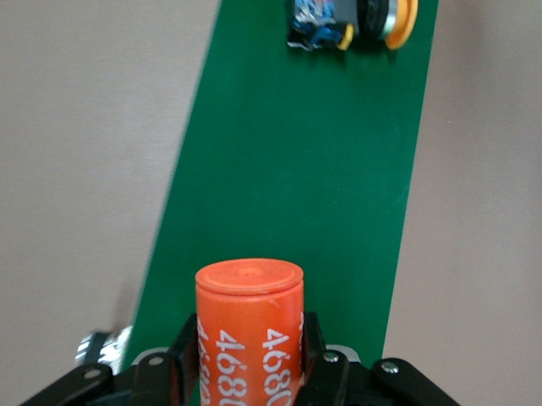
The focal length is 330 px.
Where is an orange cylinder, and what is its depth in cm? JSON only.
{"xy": [248, 326], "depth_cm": 12.0}
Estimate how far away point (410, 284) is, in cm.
29.2
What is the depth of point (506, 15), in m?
0.350
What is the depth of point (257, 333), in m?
0.121
